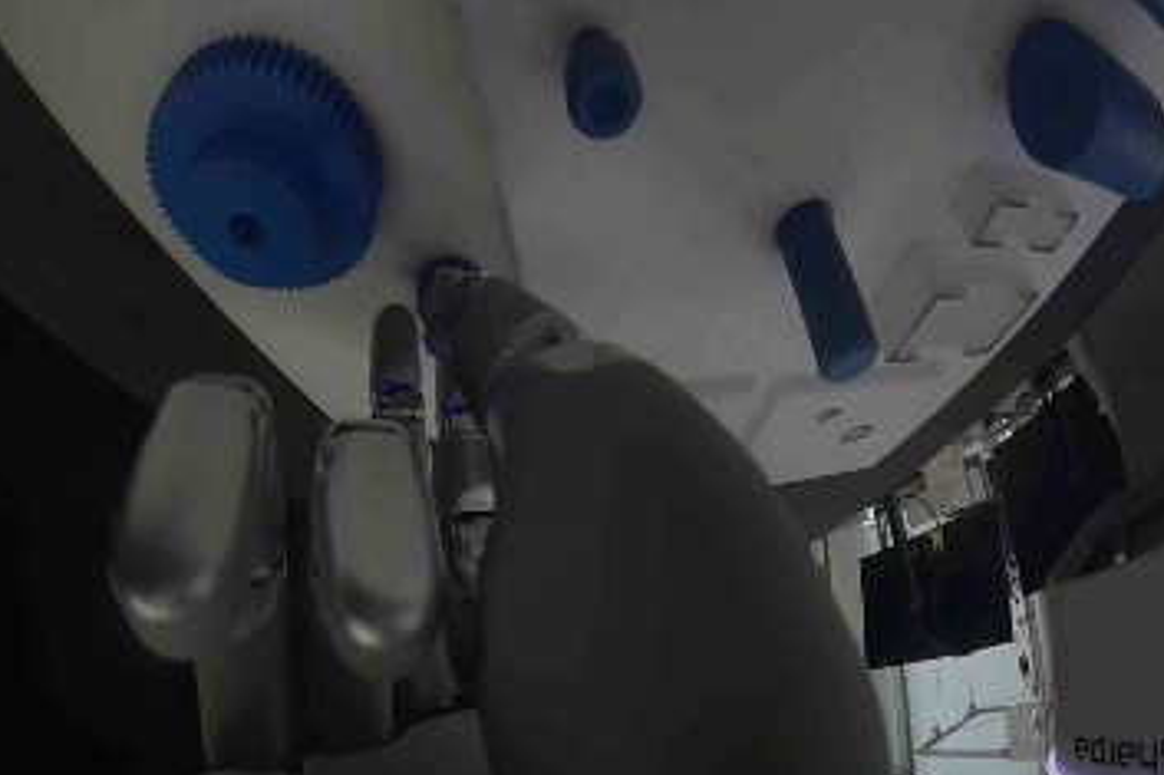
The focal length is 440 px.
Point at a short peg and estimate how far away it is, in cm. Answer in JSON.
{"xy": [601, 80], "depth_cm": 6.2}
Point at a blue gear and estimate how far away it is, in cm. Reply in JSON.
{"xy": [262, 150], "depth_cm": 7.6}
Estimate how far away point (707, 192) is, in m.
0.098
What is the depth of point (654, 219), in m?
0.106
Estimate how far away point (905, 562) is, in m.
1.095
